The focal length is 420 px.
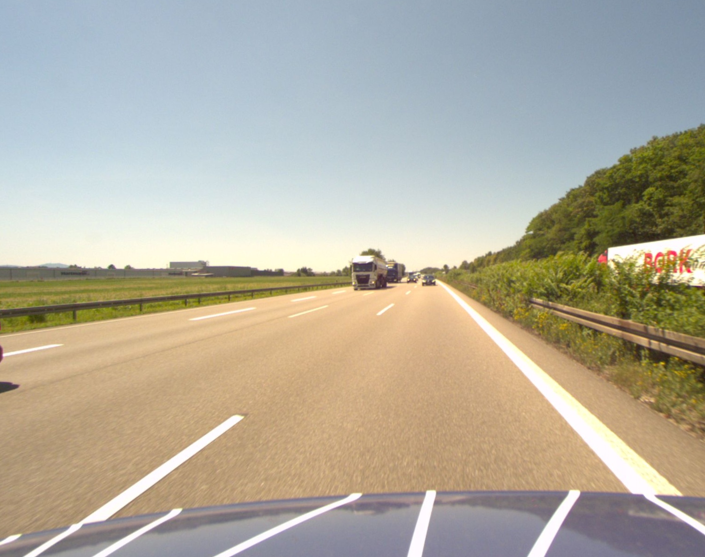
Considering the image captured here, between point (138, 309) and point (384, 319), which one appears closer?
point (384, 319)

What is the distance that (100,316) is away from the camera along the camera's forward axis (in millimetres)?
23167

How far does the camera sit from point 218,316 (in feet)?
67.3

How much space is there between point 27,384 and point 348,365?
212 inches

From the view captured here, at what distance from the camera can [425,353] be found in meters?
8.75

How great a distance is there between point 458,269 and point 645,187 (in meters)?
39.2

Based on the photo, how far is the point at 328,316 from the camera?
17.9 meters

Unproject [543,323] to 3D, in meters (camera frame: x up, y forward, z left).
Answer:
(-1.11, 9.63, -4.69)

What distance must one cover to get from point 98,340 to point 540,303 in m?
13.1

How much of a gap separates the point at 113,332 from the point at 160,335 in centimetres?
258

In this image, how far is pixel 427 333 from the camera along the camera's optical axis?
11.5 metres

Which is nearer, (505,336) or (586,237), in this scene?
(505,336)

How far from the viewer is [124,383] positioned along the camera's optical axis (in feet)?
25.6

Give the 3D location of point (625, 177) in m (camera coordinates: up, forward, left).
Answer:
(16.64, 62.84, -45.20)

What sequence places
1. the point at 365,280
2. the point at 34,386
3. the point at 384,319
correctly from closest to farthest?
the point at 34,386
the point at 384,319
the point at 365,280

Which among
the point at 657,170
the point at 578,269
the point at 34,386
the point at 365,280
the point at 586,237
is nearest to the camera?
the point at 34,386

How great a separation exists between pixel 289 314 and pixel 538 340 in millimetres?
12504

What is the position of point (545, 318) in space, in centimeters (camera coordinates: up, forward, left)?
(-107, 1035, -511)

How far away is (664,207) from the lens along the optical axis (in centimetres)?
6024

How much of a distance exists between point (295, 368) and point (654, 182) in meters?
79.1

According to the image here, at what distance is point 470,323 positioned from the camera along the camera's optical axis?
12888 millimetres

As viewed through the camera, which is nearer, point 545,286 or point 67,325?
point 545,286

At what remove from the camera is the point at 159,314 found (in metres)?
23.5
